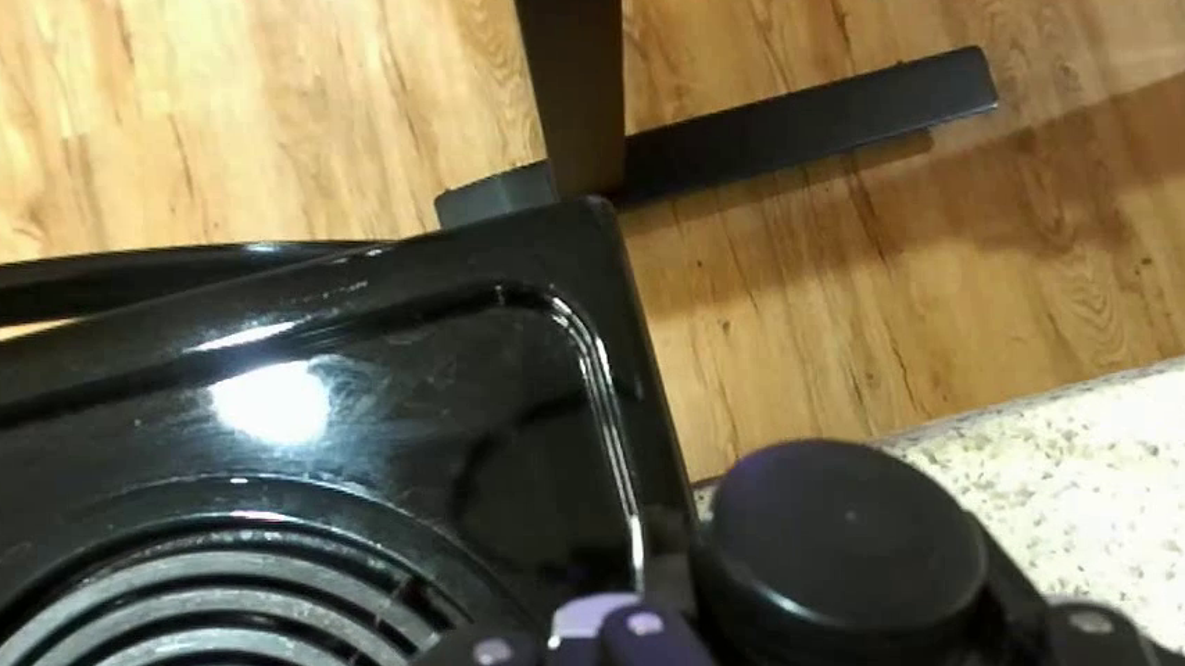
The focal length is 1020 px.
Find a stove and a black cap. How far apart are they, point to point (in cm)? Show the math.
Stove: at (114, 533), depth ≈ 31.9 cm
Black cap: at (841, 551), depth ≈ 14.3 cm
Difference across the image ≈ 19.1 cm
Depth difference = 31.9 - 14.3 = 17.6 cm
Straight-line distance = √(difference across the image² + depth difference²) = √(19.1² + 17.6²) = 26.0 cm
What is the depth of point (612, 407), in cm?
31.7
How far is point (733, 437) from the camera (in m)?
1.23
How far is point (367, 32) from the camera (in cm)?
123.3
